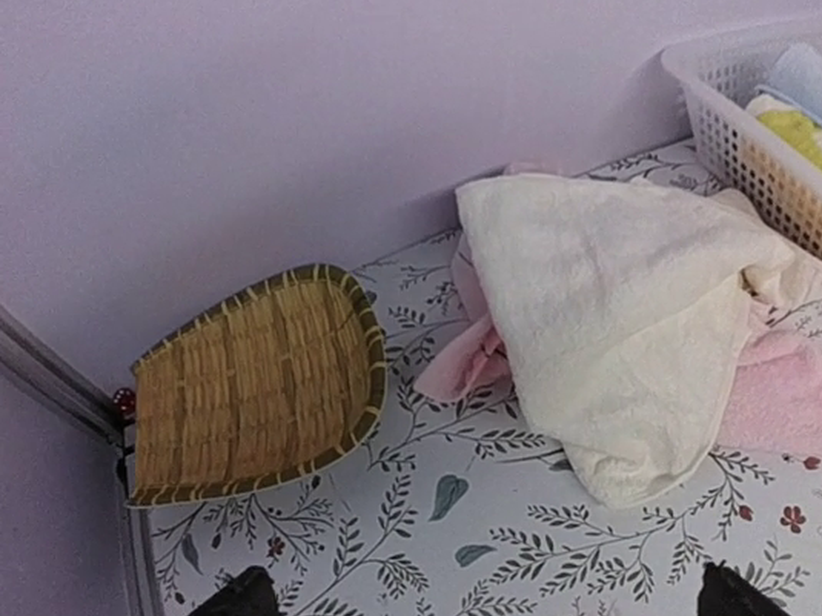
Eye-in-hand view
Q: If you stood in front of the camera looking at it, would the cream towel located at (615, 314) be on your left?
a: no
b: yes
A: b: yes
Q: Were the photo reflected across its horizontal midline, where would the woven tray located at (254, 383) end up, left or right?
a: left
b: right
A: a: left
